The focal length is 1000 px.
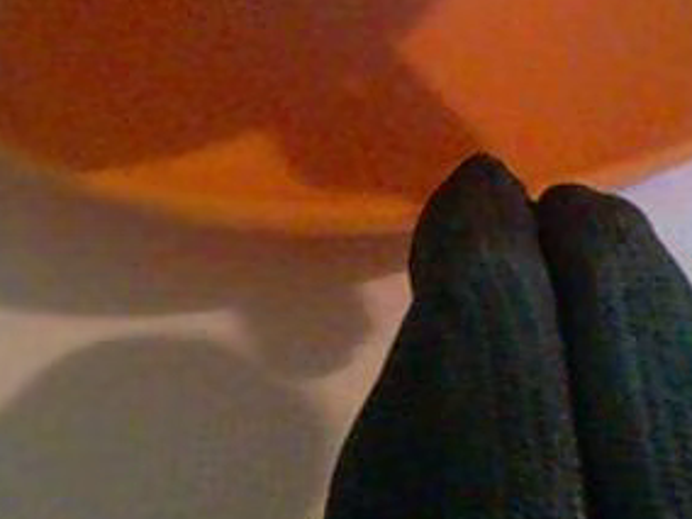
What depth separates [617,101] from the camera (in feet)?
0.453

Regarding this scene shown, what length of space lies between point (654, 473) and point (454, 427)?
0.49 inches

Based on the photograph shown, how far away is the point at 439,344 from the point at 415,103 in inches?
3.16

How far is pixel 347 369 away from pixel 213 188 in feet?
0.098

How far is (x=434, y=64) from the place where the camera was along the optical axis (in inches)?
5.81

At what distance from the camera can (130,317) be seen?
0.455ft

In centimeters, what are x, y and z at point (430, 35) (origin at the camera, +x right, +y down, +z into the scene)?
(1.3, -3.5, 15.1)

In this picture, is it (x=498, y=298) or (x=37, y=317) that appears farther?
(x=37, y=317)

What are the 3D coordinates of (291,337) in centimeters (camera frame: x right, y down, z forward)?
(-0.7, 1.0, 13.5)

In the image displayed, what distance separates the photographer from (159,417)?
13.2cm

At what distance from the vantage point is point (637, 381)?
6.5 centimetres

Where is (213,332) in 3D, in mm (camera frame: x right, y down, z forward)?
(-17, 10, 137)

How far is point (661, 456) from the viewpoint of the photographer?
0.061 metres

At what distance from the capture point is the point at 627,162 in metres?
0.129

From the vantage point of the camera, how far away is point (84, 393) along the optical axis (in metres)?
0.135

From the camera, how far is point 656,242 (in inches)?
3.11

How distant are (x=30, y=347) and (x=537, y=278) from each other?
8.6cm

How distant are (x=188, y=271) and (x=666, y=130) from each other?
0.226 feet
